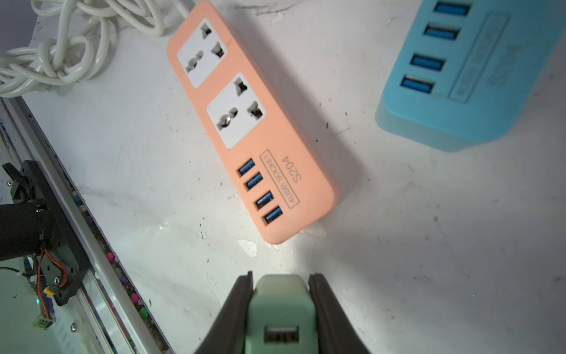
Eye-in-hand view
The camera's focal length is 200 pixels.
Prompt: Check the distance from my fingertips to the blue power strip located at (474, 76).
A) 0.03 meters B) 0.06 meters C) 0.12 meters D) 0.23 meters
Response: C

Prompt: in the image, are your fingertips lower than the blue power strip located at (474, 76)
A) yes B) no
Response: A

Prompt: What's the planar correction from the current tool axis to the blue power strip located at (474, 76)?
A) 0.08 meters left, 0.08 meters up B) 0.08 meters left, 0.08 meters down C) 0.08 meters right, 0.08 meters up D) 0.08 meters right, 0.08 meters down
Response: C

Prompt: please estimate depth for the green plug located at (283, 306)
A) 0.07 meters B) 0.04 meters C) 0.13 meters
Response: A

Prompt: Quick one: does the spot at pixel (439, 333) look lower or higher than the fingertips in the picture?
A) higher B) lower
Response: B

